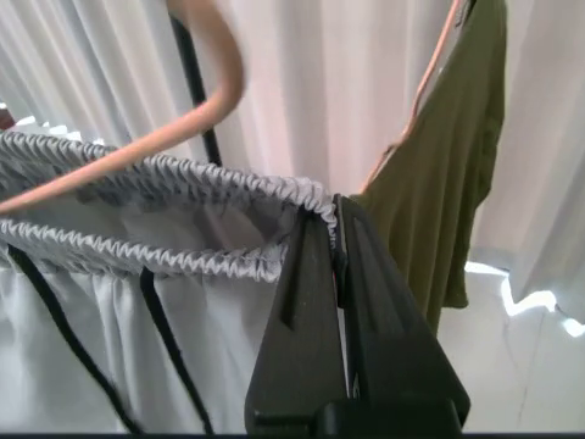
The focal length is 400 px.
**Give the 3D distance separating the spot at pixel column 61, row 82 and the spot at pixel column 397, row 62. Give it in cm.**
Somewhere around 171.3 cm.

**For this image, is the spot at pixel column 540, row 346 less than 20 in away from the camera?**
no

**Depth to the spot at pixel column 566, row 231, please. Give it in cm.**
The spot at pixel column 566, row 231 sits about 103.2 cm away.

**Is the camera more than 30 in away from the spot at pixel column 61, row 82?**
yes

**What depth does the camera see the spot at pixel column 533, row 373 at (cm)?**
It's roughly 109.1 cm from the lens.

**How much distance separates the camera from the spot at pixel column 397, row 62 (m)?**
Roughly 1.085 m from the viewpoint.

